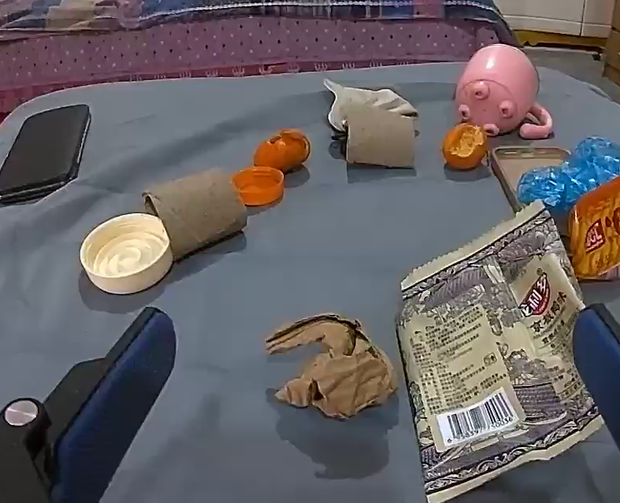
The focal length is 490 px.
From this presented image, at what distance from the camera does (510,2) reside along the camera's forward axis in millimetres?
2368

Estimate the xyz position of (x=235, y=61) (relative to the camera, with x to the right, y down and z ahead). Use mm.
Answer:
(-212, -505, 1239)

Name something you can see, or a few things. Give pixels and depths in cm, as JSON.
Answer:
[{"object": "tissue", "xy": [368, 105], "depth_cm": 40.2}, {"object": "pink pig cup", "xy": [498, 89], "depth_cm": 39.5}, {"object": "bed", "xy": [183, 6], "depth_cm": 116.5}, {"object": "black phone", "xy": [44, 152], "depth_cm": 39.8}, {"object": "orange cap", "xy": [259, 185], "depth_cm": 36.4}, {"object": "grey snack bag", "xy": [490, 368], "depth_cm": 19.7}]

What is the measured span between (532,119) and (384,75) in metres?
0.18

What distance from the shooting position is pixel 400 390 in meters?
0.22

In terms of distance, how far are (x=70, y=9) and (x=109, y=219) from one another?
118.8cm

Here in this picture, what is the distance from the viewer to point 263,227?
33.0 cm

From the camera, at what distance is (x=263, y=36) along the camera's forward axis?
1.20 metres

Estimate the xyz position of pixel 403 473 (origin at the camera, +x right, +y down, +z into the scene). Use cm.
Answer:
(3.6, 9.5, 18.9)

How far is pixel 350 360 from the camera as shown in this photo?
0.634ft

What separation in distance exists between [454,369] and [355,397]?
0.05m

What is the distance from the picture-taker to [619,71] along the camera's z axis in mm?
1960

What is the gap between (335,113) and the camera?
16.15 inches

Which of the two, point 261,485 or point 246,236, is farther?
point 246,236

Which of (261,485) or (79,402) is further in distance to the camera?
(261,485)

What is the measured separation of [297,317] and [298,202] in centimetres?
11.2

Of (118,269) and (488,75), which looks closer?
(118,269)

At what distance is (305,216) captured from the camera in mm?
339
